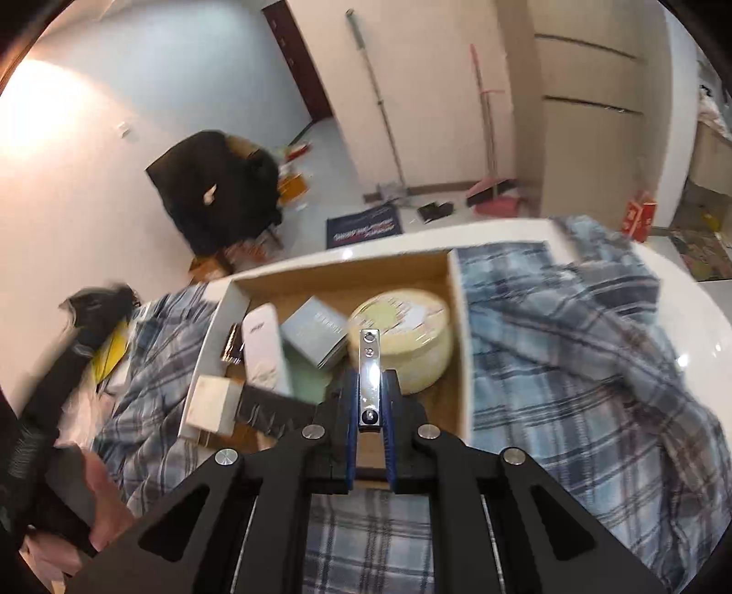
- I need to know: is the white AUX remote seen at column 262, row 346 over 15 centimeters from the camera? Reply YES or NO.
- YES
- Estimate depth: the cardboard box seen at column 457, row 320. In cm, please.
- 20 centimeters
- Out of the white square box seen at column 213, row 401 and the metal nail clipper seen at column 370, row 373, which one is the farther away?
- the white square box
- quick q: the point at column 526, row 94 farther from cam than the cream round tin seen at column 403, row 330? Reply YES or NO.
- YES
- Tell me the distance from the camera to the point at column 328, row 175. In cm, please.
- 217 centimeters
- Estimate how far from the lens the black UNNY box seen at column 269, row 411 is. In cm, please.
- 18 centimeters
- How far is the cardboard box seen at column 457, row 320 away from the metal nail clipper seen at column 370, row 373? In cm, please.
- 11 centimeters
- Find the depth of the plaid shirt seen at column 571, row 364. In cm, please.
- 17 centimeters
